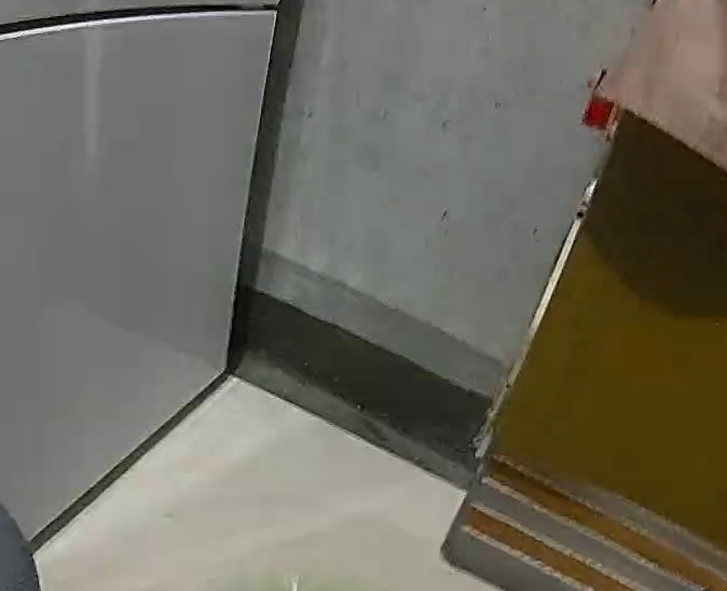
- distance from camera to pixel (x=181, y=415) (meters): 1.00
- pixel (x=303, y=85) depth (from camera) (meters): 0.95
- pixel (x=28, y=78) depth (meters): 0.49
